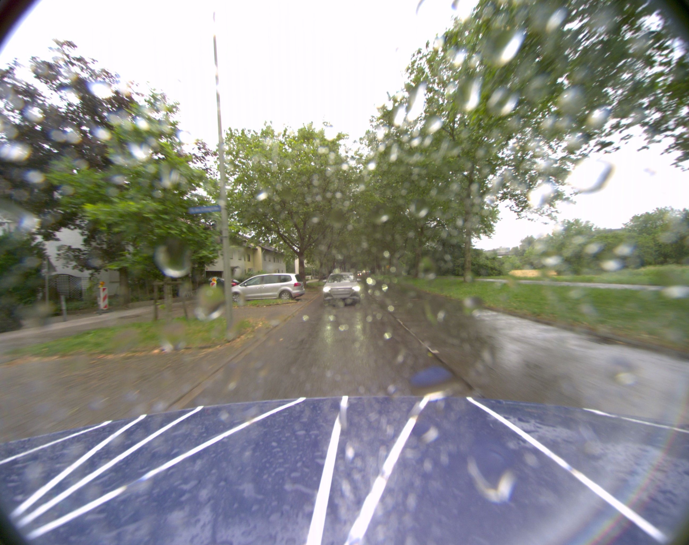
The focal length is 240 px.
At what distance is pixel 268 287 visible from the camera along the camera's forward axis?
1405cm

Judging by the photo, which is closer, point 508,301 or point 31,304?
point 508,301

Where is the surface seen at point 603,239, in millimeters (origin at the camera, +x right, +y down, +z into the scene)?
(38406, -5305, 36131)

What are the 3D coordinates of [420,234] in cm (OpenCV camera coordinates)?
(1024, -559, 3332)

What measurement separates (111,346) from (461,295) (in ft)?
45.7

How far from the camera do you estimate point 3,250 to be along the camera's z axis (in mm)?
11896

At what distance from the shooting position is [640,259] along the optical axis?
107ft

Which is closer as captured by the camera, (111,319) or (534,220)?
(111,319)

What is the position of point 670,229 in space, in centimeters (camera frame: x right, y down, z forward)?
(5518, -775, 4114)

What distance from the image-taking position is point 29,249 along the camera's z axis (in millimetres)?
12673

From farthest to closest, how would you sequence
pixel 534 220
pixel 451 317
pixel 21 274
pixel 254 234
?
pixel 254 234
pixel 534 220
pixel 21 274
pixel 451 317

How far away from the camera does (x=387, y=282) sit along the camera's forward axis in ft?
113

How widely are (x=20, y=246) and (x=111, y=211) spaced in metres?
13.4

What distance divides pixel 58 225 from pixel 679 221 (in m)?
74.8

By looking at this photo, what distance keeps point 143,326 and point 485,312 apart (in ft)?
41.4

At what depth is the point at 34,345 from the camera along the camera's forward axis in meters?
6.57

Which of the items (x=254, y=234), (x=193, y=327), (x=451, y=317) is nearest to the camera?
(x=193, y=327)

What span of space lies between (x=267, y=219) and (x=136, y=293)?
1106 cm

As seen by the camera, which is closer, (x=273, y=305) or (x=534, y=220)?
(x=273, y=305)

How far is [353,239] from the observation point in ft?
195

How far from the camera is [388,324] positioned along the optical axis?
25.4 ft

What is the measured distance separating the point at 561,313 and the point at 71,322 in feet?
59.7

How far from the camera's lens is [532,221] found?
18.5 metres
